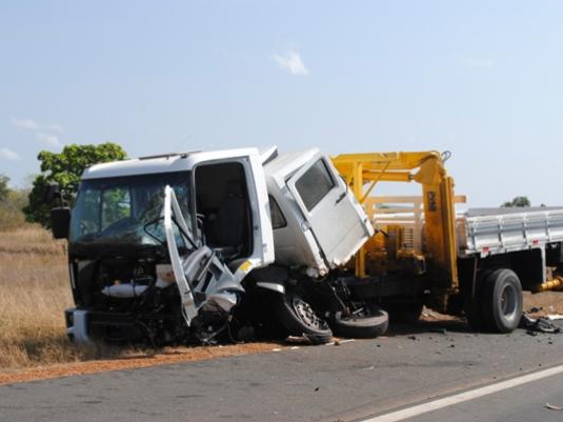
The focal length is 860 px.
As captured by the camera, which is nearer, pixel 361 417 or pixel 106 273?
pixel 361 417

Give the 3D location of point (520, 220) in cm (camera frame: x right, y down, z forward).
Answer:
(403, 16, 1443)

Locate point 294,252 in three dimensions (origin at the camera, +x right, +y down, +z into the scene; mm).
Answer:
(171, 555, 11593)

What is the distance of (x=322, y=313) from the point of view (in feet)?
40.5

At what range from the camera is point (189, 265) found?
979 centimetres

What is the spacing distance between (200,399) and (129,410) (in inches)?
30.8

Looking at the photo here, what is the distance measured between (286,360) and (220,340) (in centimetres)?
163

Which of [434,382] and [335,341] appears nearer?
[434,382]

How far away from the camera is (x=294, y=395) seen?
320 inches

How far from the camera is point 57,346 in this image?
10.4 m

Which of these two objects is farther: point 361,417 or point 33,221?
point 33,221

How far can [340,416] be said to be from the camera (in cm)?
735

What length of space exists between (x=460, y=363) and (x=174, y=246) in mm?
3737

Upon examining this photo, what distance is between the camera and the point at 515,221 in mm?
14321

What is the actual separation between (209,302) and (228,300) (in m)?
0.24

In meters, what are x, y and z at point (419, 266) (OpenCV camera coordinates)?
(2.11, 0.85, 13.08)

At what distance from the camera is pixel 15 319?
1231 cm

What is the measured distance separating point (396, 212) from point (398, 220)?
197mm

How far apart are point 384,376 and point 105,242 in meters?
3.71

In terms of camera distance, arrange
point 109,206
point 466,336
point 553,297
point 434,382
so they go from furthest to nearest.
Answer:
point 553,297 → point 466,336 → point 109,206 → point 434,382

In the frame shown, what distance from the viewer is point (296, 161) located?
11.7 m

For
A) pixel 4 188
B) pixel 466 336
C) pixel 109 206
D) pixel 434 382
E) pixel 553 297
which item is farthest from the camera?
pixel 4 188

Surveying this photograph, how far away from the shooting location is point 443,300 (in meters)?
13.8
